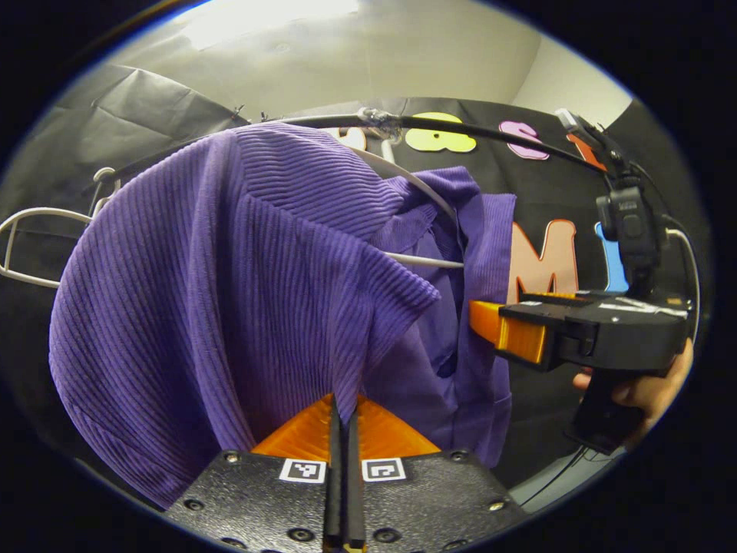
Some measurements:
Q: Depth to point <246, 342>, please. [inches] A rough figure will do.
A: 4 inches
Q: Does the purple ribbed garment seen at <223, 292> or point <431, 174> sit farther from the camera?
A: Point <431, 174>
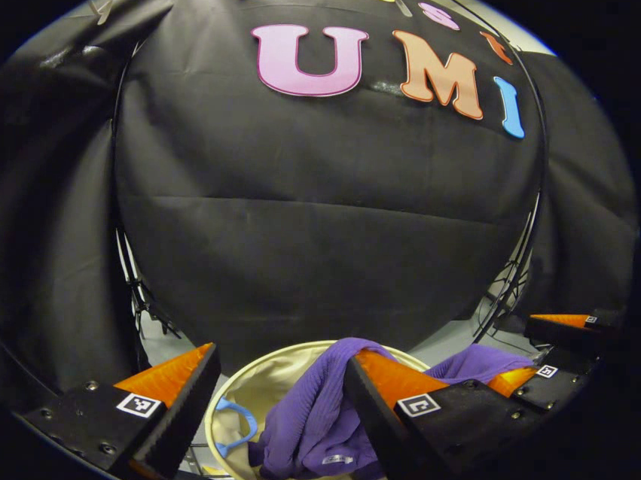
Q: Depth to point <328, 123>, please. [inches] A rough figure will do.
A: 19 inches
Q: Does point <92, 187> or point <155, 297> sit farther from the camera?
A: Point <155, 297>
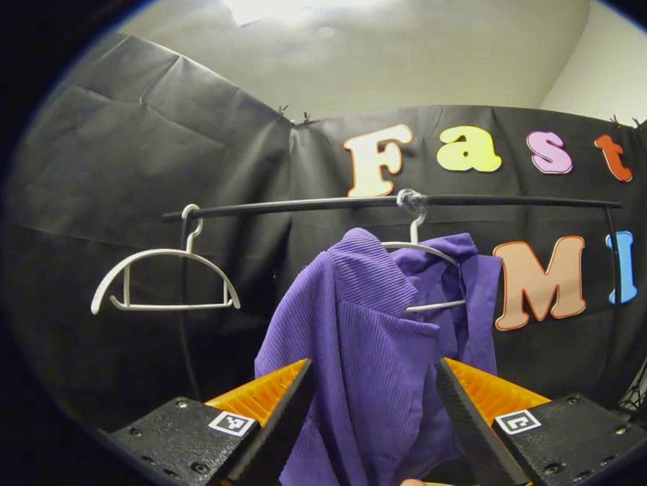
Q: Depth to the purple ribbed shirt seen at <362, 336>, please. [inches] A rough figure will do.
A: 8 inches
Q: Does point <421, 327> or the black rail seen at <504, 201> sit farther from the camera?
A: The black rail seen at <504, 201>
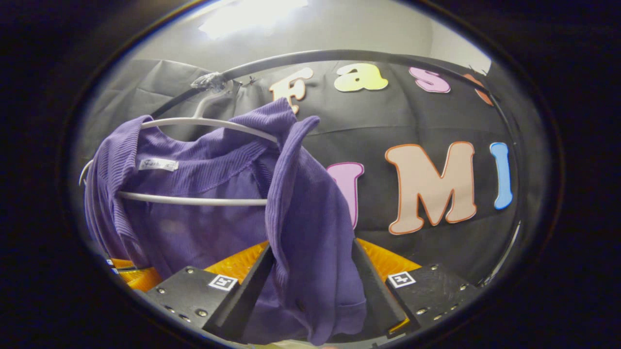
Q: Depth to point <202, 165>, please. [inches] A rough figure will do.
A: 6 inches
Q: Does point <270, 222> or point <288, 111> sit farther from the camera?
A: Point <288, 111>
